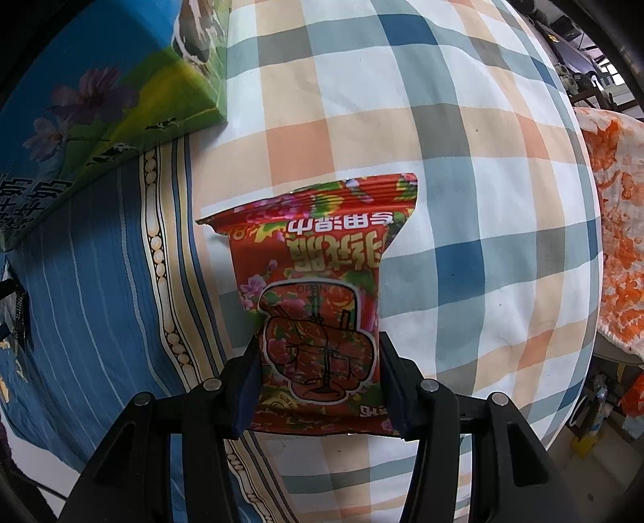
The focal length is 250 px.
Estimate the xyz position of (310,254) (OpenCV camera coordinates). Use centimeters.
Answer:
(-0.4, -0.5, 8.5)

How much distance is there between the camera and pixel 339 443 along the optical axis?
0.420 ft

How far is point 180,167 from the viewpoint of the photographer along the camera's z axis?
0.11 m

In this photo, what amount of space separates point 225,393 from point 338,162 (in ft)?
0.34

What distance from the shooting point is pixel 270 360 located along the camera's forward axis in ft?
0.30

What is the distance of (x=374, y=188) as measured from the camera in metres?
0.09

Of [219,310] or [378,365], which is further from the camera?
[219,310]

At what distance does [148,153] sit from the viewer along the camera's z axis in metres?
0.10

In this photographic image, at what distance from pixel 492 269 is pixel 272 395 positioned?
127 mm

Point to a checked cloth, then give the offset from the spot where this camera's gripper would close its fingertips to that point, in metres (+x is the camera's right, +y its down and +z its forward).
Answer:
[463,201], offset (0.071, -0.071, -0.021)

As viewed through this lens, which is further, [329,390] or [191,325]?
[191,325]

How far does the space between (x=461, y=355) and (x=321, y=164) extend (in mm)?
126

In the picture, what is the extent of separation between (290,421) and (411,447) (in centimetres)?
10.6

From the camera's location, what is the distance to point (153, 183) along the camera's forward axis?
10.7 centimetres

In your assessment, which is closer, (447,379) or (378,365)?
(378,365)

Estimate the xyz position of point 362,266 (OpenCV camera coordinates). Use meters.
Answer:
(0.014, -0.001, 0.083)

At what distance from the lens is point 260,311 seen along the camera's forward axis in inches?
3.60

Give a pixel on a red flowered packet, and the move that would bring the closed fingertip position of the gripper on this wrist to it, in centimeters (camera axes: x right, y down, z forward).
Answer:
(318, 302), offset (-0.2, -2.5, -4.3)

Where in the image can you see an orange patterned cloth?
(616, 225)

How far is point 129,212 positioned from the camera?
10.8cm
